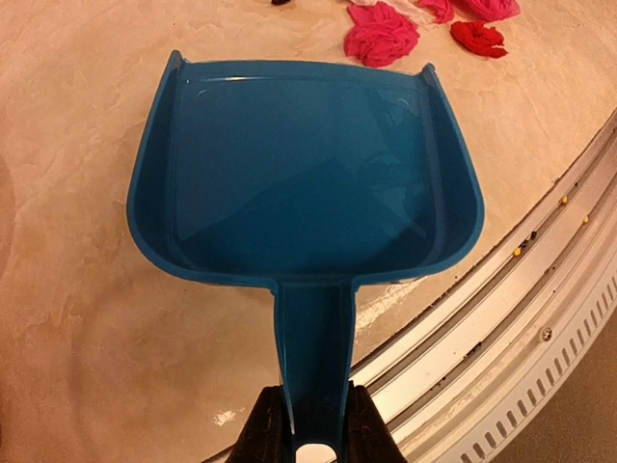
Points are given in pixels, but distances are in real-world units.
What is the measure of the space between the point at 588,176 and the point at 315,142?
10.08 inches

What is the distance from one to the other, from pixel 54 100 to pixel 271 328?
0.683ft

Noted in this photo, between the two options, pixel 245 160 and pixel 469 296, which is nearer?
pixel 245 160

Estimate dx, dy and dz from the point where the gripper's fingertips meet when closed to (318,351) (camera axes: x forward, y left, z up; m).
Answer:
(-0.014, -0.001, 0.022)

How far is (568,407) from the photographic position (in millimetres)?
191

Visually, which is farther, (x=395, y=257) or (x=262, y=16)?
(x=262, y=16)

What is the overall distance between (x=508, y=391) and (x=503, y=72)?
0.24 metres

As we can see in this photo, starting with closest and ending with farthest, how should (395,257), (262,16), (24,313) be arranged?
(395,257) → (24,313) → (262,16)

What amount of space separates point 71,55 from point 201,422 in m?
0.26

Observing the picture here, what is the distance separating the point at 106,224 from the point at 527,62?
34.1cm

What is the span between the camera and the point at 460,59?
0.21 meters

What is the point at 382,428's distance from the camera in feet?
0.23

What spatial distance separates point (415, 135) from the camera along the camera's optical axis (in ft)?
0.43

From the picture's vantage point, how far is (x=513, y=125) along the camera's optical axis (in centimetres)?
21.4

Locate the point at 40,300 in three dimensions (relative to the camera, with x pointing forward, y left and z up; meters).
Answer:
(0.160, 0.164, -0.042)

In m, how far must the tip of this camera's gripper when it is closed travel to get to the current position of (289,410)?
0.02

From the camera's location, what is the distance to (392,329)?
18.5cm

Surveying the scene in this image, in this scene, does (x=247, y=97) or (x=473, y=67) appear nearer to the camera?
(x=247, y=97)

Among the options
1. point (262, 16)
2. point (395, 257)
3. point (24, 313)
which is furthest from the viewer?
point (262, 16)

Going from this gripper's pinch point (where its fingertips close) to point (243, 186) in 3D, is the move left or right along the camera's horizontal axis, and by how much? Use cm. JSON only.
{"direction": "left", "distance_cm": 2.5}

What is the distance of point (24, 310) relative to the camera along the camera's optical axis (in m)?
0.16

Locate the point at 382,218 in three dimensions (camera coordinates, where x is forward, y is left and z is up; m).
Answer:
(0.119, -0.026, 0.005)

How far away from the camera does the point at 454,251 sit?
0.324 ft

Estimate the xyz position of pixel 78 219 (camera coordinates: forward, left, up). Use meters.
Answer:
(0.170, 0.136, 0.007)

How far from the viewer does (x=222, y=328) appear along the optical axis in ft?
0.57

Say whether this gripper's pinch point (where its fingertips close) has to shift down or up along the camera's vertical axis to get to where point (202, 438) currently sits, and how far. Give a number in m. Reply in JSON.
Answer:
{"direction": "down", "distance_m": 0.067}

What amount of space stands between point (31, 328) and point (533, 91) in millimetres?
405
